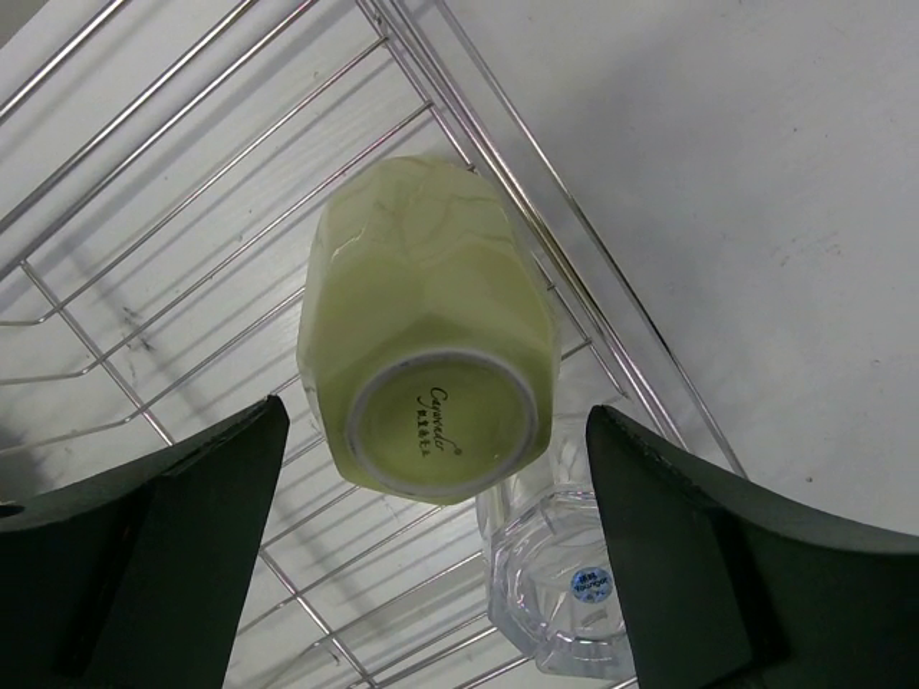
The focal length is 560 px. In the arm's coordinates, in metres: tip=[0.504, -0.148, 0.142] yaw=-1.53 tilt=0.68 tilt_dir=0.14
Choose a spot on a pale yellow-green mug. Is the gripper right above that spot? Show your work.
Pale yellow-green mug: pixel (428, 343)
Spot straight below the gripper: (435, 414)
Error right in the picture ~ 0.001 m
Error up in the picture ~ 0.022 m
Picture right, in the arm's axes = (cos(yaw), sin(yaw)) = (cos(-1.53), sin(-1.53)) = (0.041, -0.999)
Picture up, in the arm's axes = (-sin(yaw), cos(yaw)) = (0.999, 0.041)
Move = error right * picture right + error up * picture up = 0.001 * (0.041, -0.999) + 0.022 * (0.999, 0.041) = (0.022, 0.000) m
Target = tip + move = (0.504, -0.148) + (0.022, 0.000) = (0.526, -0.148) m
Distance to move = sqrt(0.022**2 + 0.000**2) = 0.022 m
Lined up (within 0.02 m)? 0.022 >= 0.02, so no
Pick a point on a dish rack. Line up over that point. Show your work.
Dish rack: pixel (154, 237)
Spot straight below the gripper: (435, 414)
Error right in the picture ~ -0.155 m
Error up in the picture ~ 0.043 m
Picture right, in the arm's axes = (cos(yaw), sin(yaw)) = (cos(-1.53), sin(-1.53)) = (0.041, -0.999)
Picture up, in the arm's axes = (-sin(yaw), cos(yaw)) = (0.999, 0.041)
Move = error right * picture right + error up * picture up = -0.155 * (0.041, -0.999) + 0.043 * (0.999, 0.041) = (0.037, 0.157) m
Target = tip + move = (0.504, -0.148) + (0.037, 0.157) = (0.541, 0.009) m
Distance to move = sqrt(0.037**2 + 0.157**2) = 0.161 m
Lined up before the move (within 0.02 m)? 0.161 >= 0.02, so no
